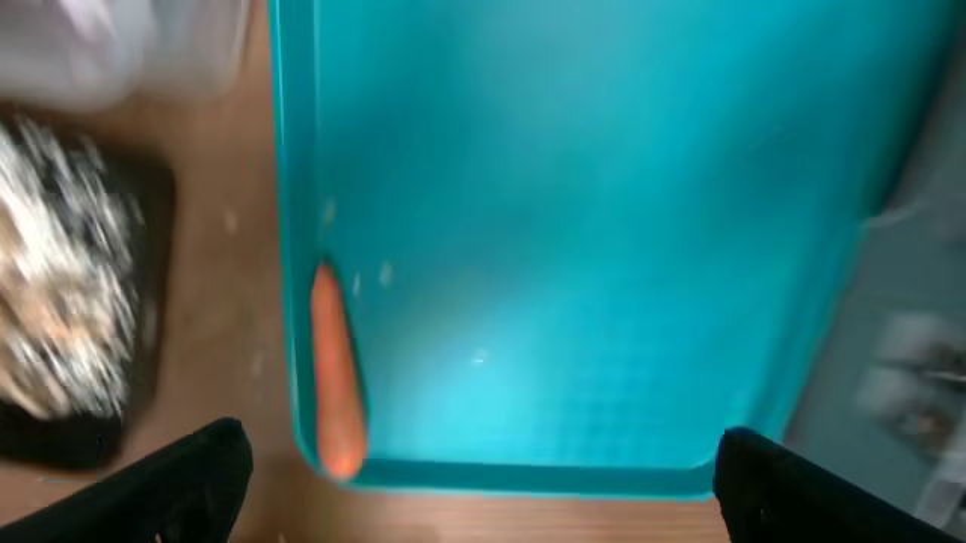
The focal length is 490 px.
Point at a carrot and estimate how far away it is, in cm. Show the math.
Pixel: (343, 442)
Opposite edges: (335, 273), (344, 478)
Size in pixels = sqrt((344 - 335)^2 + (478 - 273)^2) = 205 px
Real size: about 12.2 cm
Depth = focal length * real size / size in pixels = 490 * 12.2 / 205 = 29.2 cm
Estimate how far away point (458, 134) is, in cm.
24.9
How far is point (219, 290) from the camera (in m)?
0.276
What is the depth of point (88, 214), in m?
0.253
